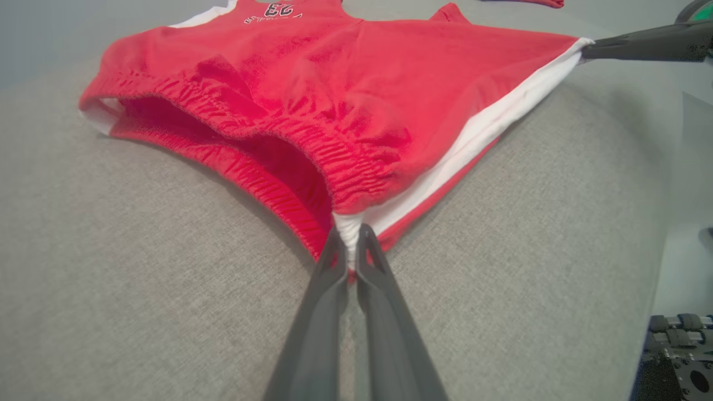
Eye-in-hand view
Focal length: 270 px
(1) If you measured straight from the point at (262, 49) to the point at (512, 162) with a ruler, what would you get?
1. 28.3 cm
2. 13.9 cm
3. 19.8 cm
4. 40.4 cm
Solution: 3.
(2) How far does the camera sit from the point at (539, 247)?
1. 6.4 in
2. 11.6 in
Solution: 1.
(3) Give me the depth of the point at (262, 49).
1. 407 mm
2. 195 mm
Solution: 2.
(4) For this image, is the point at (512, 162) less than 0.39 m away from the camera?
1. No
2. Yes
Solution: 2.
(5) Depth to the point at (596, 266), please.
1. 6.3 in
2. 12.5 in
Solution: 1.
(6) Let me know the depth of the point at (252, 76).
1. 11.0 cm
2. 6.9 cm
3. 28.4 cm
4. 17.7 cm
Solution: 4.
